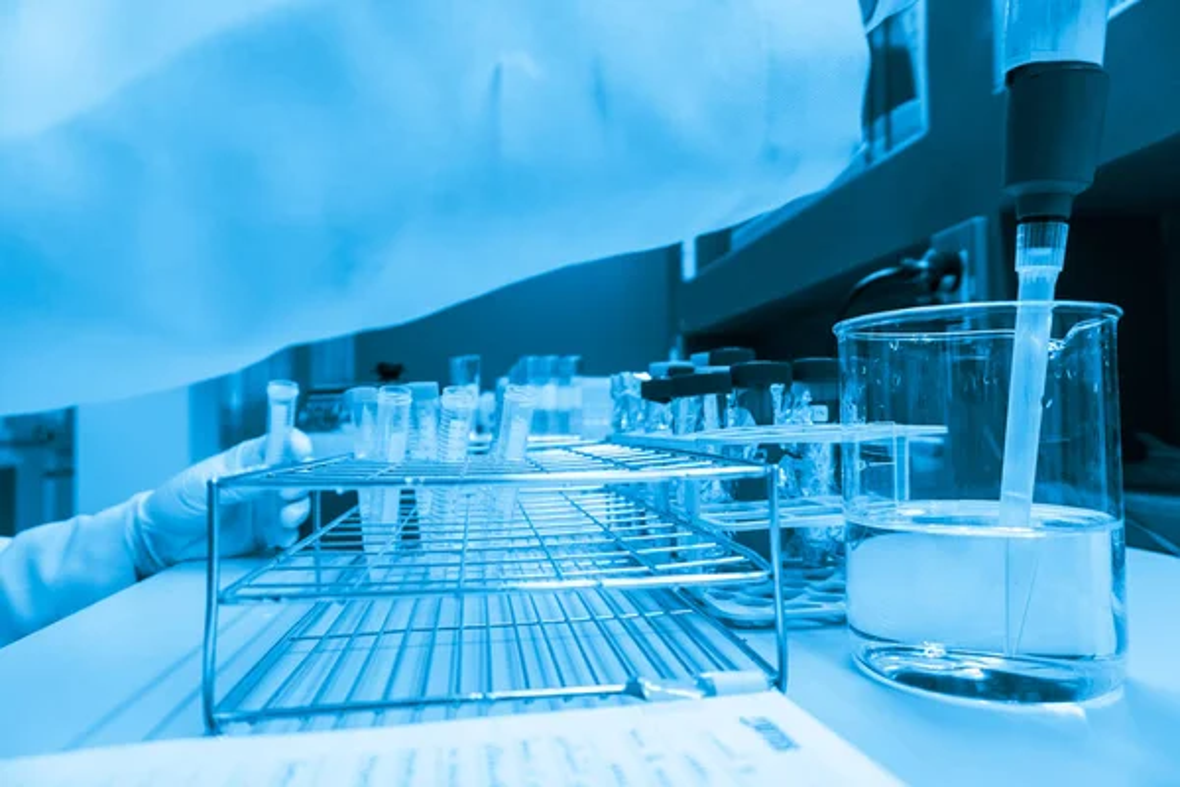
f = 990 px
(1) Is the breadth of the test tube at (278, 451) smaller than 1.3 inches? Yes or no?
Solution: Yes
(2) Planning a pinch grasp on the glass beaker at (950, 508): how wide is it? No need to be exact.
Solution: 3 inches
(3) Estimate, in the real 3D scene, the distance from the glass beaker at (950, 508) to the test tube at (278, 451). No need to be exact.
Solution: 14 inches
